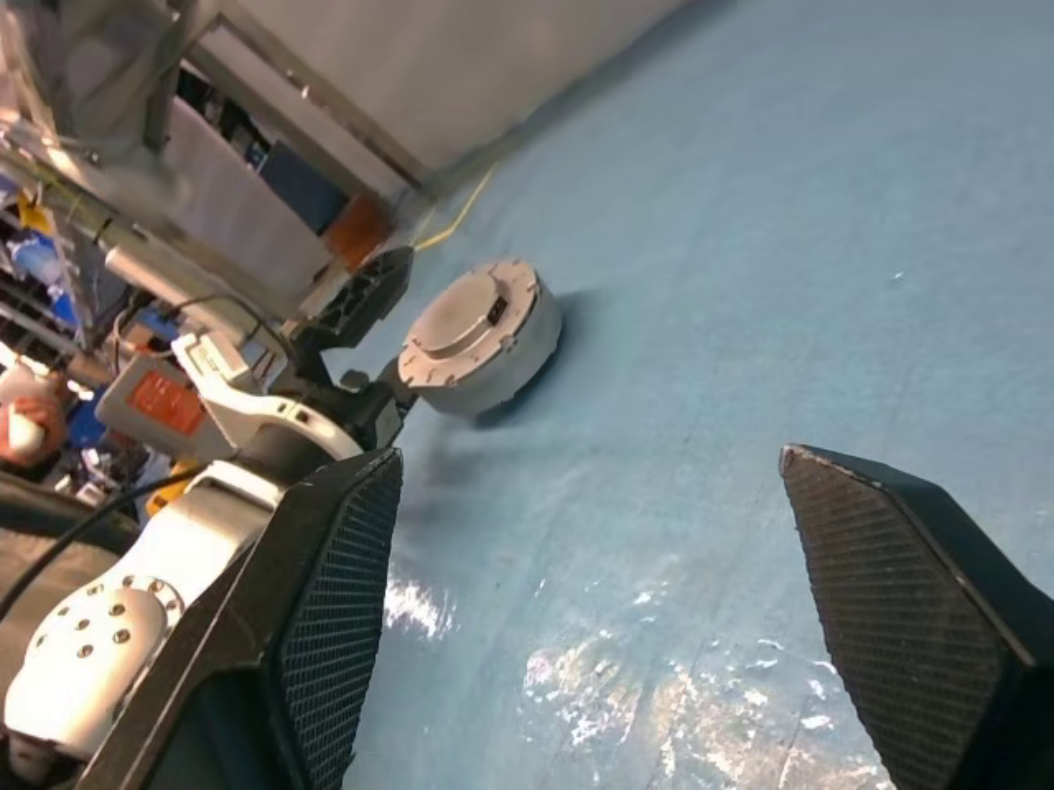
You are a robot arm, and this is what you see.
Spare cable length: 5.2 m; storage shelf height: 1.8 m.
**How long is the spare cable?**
5.2 m

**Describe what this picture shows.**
Between two dark ridged gripper fingers, a blue surface is seen with a pale round object on it, next to another robot arm with its own gripper and a cluttered workspace at the left.

**What width must the gripper clear to close on the housing @ (481, 338)? Use centimetres. Roughly is fine.**
approx. 9 cm

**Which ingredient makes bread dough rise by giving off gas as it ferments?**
Yeast

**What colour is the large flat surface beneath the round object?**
The surface is blue.

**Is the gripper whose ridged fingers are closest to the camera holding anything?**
No, there is nothing between its fingers.

